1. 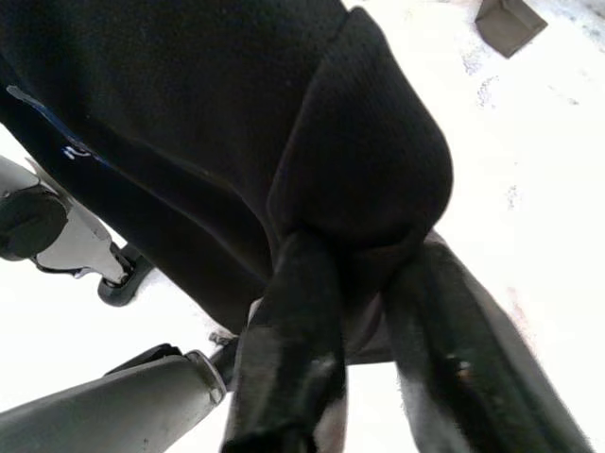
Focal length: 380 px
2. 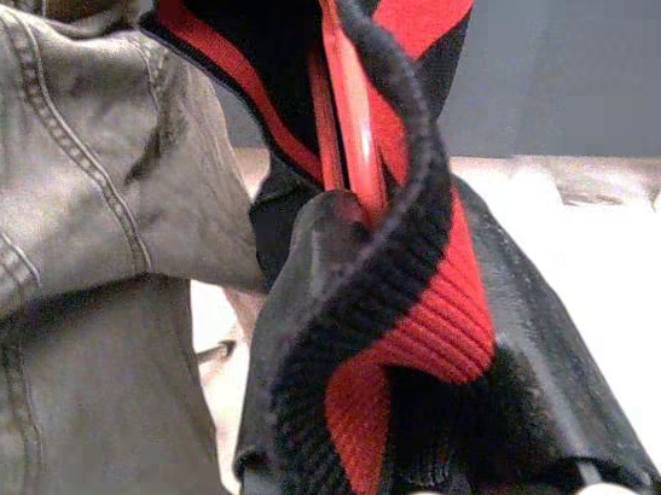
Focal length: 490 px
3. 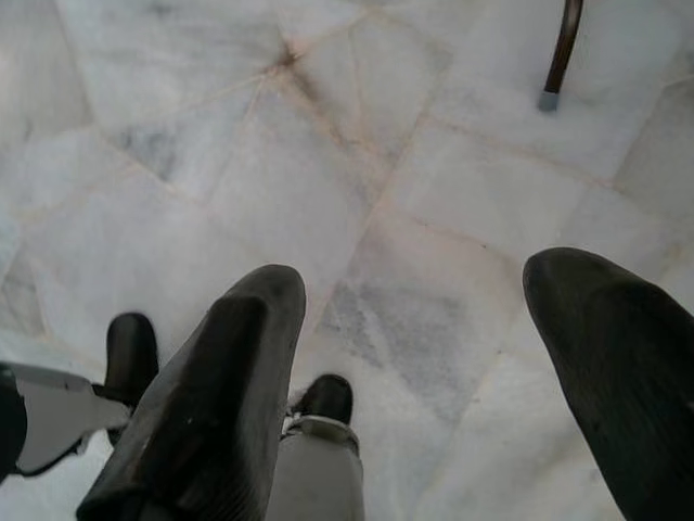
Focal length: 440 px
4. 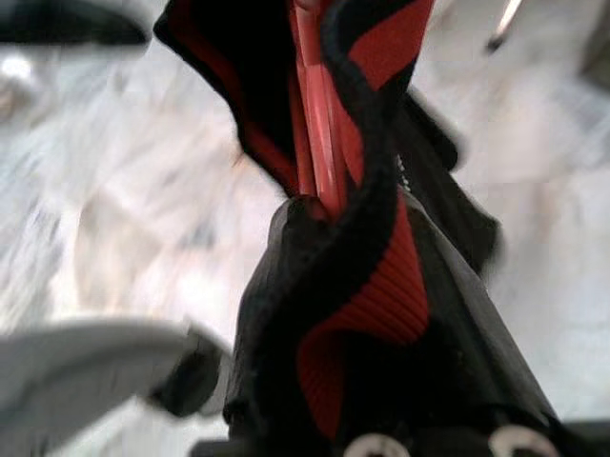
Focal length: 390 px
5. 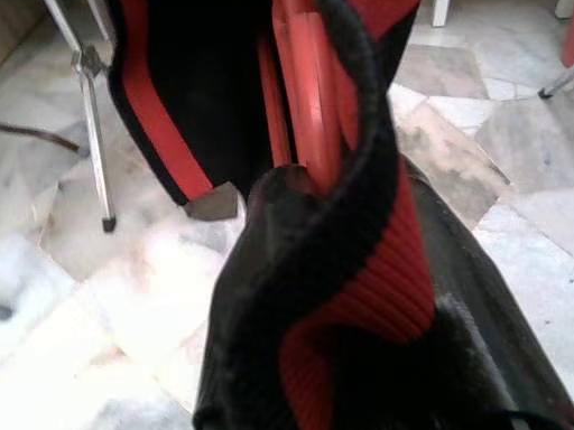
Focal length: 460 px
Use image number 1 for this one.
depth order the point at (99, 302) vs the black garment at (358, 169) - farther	point at (99, 302)
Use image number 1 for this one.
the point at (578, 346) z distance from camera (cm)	71.2
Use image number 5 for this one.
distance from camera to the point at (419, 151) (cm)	112.5
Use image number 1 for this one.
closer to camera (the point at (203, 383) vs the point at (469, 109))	point at (203, 383)
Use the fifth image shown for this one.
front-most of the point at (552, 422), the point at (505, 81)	point at (552, 422)
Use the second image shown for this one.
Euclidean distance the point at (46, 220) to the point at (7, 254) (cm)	2.1
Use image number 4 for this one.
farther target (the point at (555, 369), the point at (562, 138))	point at (562, 138)
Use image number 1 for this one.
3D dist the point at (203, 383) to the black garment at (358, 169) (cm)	37.0
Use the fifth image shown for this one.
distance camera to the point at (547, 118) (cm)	116.5
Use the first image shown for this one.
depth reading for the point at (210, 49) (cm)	7.2
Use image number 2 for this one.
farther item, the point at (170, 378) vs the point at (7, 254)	point at (170, 378)
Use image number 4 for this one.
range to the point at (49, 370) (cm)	27.4
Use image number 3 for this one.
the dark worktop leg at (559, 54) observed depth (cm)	58.6
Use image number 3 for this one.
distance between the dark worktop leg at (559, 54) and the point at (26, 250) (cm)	83.3
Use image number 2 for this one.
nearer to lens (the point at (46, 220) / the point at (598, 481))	point at (598, 481)
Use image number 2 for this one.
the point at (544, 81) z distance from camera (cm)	71.1
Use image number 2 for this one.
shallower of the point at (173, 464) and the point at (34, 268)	point at (34, 268)
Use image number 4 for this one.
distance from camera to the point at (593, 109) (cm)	79.5
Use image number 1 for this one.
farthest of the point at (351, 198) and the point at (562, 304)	point at (562, 304)
